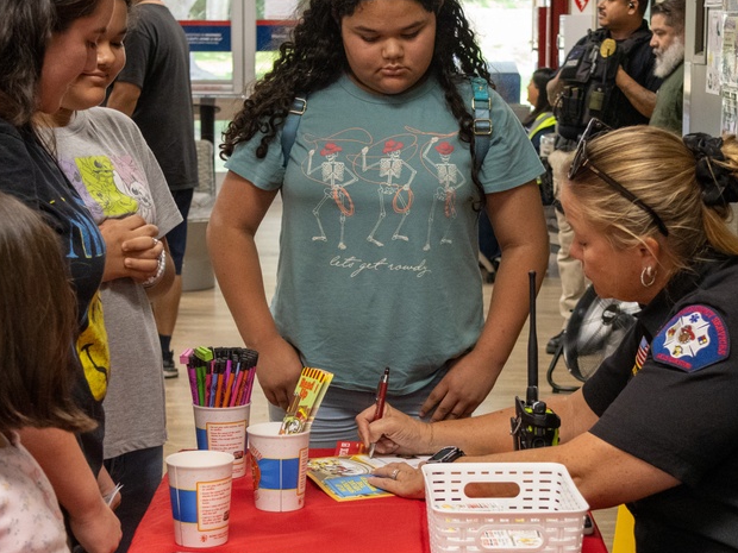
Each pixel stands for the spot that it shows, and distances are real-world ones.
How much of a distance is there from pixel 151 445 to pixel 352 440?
381mm

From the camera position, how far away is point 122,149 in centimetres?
229

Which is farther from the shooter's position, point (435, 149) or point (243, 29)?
point (243, 29)

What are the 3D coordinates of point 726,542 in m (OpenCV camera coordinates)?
(0.48, 0.36, 1.73)

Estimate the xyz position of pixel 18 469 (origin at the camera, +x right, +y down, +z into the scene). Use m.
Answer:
(-0.36, 0.20, 1.31)

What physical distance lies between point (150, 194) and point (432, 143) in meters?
0.52

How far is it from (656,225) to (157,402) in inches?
37.0

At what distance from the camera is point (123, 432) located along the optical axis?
221 cm

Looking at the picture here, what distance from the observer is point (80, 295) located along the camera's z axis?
5.55ft

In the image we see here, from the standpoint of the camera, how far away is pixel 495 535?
1535 millimetres

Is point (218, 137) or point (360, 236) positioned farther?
point (218, 137)

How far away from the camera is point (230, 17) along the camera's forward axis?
14.5 meters

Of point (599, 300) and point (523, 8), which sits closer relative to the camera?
point (599, 300)

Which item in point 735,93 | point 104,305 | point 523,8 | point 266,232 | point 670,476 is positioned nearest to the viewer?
point 670,476

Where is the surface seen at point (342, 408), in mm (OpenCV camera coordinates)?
(-50, 248, 2402)

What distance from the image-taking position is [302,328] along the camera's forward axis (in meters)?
2.41

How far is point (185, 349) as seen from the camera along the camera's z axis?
6191 millimetres

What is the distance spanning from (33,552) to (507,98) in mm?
10957

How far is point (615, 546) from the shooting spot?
2523 millimetres

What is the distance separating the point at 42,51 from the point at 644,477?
96 cm

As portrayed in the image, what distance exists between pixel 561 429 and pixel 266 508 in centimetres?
56

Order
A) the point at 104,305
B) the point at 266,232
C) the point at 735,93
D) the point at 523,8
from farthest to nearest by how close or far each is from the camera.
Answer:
1. the point at 523,8
2. the point at 266,232
3. the point at 735,93
4. the point at 104,305

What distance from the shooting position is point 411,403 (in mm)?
2406
